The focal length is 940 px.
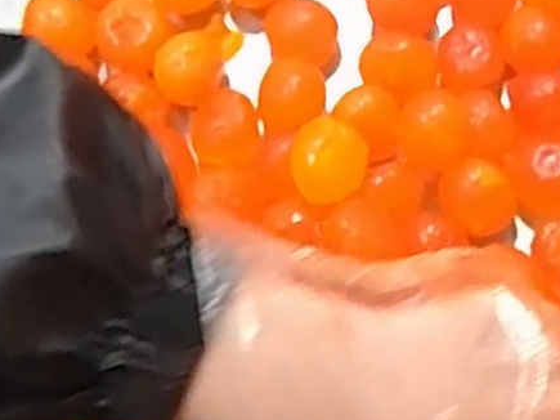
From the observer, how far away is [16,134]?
240 millimetres

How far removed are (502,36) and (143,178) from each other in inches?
7.48

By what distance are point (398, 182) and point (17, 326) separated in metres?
0.179

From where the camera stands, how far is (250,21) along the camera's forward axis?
41.8 centimetres

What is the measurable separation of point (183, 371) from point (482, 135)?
0.570 ft

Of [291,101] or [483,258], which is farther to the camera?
[291,101]

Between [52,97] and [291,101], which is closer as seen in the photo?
[52,97]

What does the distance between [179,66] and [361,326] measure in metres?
0.164

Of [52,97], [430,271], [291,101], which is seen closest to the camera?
[52,97]

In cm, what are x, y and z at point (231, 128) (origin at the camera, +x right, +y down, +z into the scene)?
(-1.9, -3.3, 38.2)

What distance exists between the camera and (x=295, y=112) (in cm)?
37.7

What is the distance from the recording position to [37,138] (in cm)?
23.9

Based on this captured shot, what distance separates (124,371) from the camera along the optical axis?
244 millimetres

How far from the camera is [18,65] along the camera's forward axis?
24.9 centimetres

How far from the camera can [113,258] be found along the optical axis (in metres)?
0.235

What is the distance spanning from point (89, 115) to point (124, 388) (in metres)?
0.070

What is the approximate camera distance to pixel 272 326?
252mm

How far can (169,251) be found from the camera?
10.02 inches

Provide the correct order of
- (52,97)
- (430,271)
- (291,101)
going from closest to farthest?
(52,97)
(430,271)
(291,101)

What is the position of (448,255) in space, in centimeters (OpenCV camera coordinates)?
(5.3, 1.4, 28.8)

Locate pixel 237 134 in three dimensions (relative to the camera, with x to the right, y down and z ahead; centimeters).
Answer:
(-1.6, -3.0, 38.1)

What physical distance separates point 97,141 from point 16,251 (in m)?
0.037
